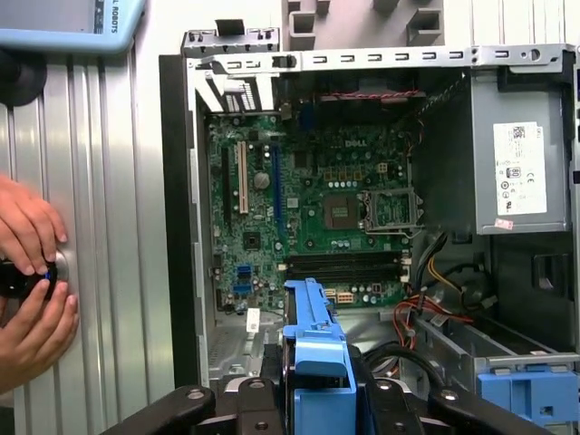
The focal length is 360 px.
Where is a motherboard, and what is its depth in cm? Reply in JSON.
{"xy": [317, 203], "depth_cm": 44.3}
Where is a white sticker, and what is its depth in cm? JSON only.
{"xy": [518, 142], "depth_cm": 30.2}
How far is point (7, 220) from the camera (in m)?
0.397
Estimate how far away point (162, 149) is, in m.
0.282
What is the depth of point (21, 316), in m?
0.404
